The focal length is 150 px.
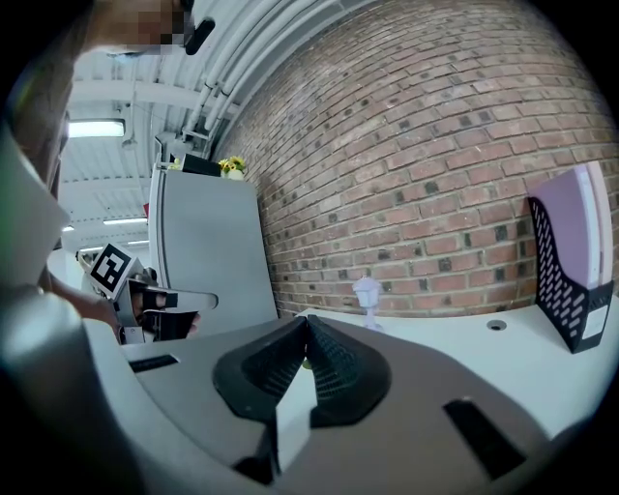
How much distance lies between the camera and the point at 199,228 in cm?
57.0

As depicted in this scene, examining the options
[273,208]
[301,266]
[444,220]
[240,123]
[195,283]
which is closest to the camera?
[444,220]

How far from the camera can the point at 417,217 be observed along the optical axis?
15.35 inches

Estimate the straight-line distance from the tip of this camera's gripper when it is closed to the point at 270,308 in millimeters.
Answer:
772

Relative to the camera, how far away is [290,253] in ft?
2.57

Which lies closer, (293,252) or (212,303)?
(212,303)

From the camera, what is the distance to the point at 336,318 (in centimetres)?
56.2

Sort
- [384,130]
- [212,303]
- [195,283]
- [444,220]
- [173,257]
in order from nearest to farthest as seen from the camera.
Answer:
[212,303] < [444,220] < [384,130] < [173,257] < [195,283]

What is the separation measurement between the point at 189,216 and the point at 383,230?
796mm

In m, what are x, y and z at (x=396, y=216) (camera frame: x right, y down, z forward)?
(0.286, -0.096, 0.434)

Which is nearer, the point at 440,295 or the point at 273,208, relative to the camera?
the point at 440,295

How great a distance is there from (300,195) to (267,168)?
1.239ft

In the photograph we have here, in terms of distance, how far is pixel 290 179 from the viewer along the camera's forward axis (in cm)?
73.4

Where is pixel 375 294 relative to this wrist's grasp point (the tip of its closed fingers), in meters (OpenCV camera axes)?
(0.190, 0.082, 0.263)

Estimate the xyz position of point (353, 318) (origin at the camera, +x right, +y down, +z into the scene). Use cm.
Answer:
(17.5, 29.0, 52.7)

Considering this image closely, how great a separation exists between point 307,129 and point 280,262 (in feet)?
2.45

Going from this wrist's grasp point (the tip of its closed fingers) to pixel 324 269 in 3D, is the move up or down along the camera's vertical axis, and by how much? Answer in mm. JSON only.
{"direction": "down", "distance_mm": 54}

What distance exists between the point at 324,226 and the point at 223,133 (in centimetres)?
196.1

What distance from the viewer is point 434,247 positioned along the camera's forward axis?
0.36m

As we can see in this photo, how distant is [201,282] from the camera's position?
1.768 feet

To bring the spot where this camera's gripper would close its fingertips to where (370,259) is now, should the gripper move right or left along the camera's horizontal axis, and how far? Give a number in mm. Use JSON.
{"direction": "right", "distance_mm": 231}

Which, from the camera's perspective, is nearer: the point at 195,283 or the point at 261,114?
the point at 195,283

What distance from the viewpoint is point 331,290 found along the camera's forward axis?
2.065ft

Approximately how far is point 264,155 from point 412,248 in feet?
3.31

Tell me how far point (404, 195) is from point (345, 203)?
0.710 ft

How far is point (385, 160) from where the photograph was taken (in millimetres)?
429

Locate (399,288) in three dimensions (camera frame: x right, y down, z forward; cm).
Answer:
(31.0, 14.9, 44.2)
